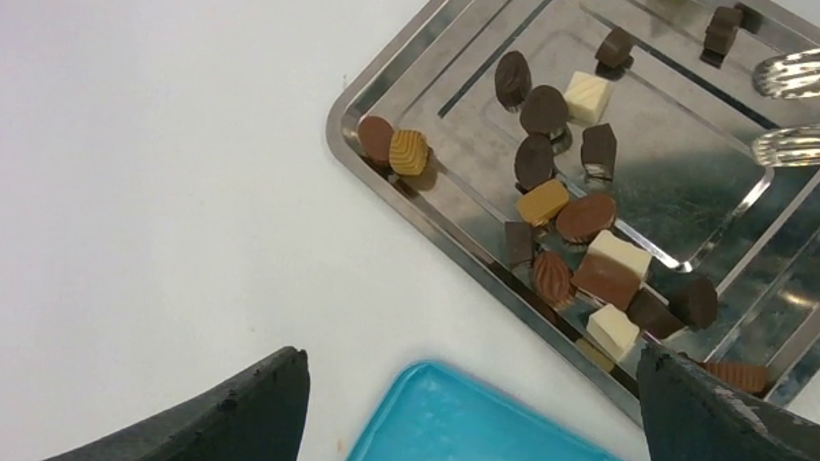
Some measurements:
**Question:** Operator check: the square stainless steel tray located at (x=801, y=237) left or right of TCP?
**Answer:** Right

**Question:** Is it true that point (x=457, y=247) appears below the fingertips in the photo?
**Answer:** No

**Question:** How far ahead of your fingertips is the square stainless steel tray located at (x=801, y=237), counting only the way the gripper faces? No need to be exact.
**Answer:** Approximately 0.16 m

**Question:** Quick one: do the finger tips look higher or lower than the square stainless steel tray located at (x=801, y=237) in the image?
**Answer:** Lower

